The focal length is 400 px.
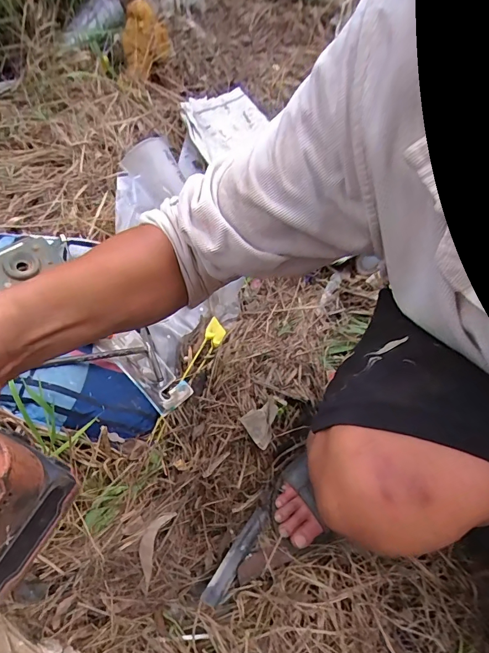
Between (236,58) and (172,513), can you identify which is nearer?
(172,513)

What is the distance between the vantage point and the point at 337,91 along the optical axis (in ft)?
0.917

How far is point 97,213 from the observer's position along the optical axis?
2.367 ft

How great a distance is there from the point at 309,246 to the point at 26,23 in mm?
867

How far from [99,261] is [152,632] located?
1.420 feet

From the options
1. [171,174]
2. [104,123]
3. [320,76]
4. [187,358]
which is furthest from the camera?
[104,123]

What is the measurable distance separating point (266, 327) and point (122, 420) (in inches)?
11.77

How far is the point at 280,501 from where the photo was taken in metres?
0.548

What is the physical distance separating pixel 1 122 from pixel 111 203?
0.291 meters

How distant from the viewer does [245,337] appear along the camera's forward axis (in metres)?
0.674

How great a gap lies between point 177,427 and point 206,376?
9.8cm

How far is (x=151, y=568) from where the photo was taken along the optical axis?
436 millimetres

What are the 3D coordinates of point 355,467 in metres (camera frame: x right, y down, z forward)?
(0.062, 0.083, 0.225)

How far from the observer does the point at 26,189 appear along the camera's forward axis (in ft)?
2.379

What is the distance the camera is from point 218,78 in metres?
0.980

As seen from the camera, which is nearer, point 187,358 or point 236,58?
point 187,358

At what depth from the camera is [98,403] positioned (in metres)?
0.515

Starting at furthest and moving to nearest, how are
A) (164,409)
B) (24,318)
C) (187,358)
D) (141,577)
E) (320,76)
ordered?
(187,358)
(164,409)
(141,577)
(320,76)
(24,318)

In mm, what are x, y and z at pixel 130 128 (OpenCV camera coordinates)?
(-226, -361, 820)

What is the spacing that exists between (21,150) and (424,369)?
798 millimetres

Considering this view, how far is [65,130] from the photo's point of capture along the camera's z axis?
0.769m

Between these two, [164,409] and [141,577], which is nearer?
[141,577]

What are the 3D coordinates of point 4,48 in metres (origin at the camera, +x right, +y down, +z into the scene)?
(-0.494, -0.545, 0.867)
